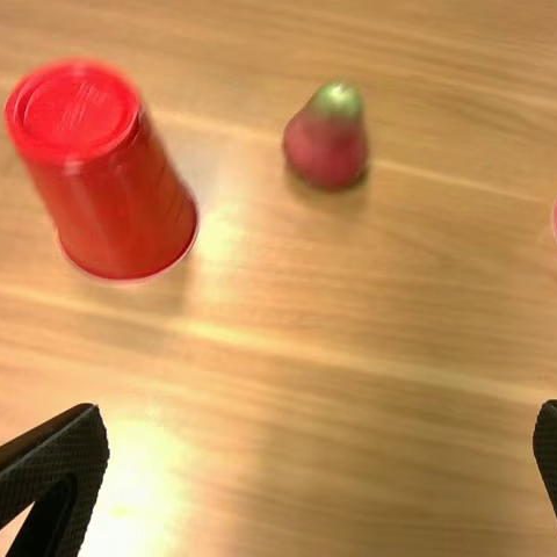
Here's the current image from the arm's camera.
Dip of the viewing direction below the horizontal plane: 69°
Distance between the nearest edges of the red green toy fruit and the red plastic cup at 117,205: 2.8 inches
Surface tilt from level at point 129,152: 76°
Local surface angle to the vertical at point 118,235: 7°
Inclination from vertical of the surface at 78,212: 7°
